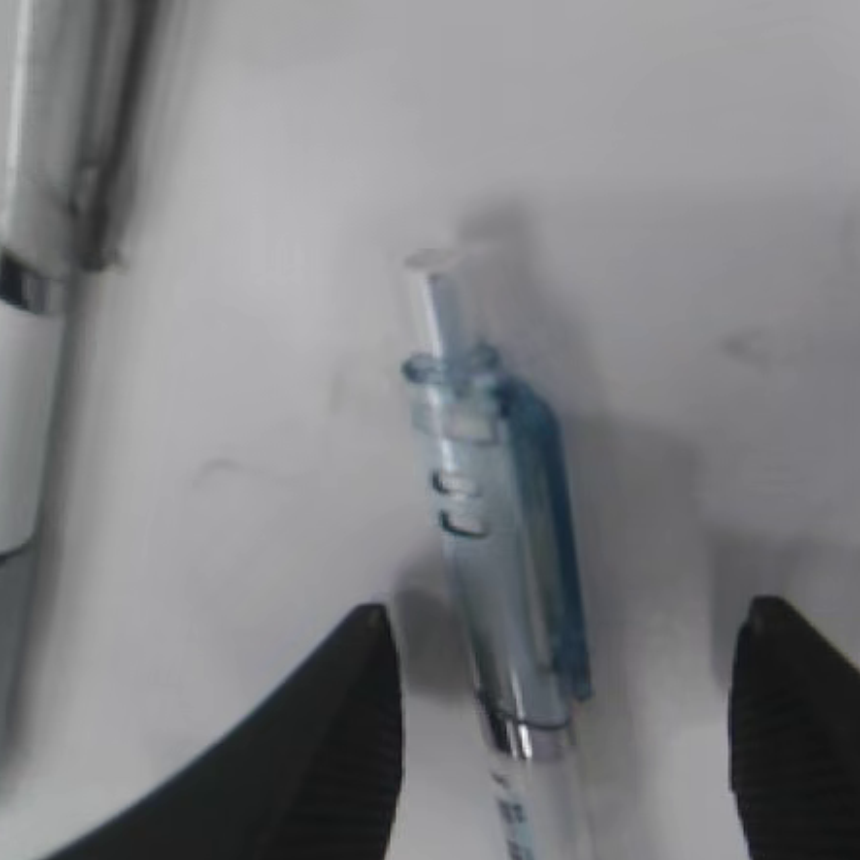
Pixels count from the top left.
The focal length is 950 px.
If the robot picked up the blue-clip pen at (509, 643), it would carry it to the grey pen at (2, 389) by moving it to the left in the frame.
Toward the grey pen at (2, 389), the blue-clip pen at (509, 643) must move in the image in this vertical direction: up.
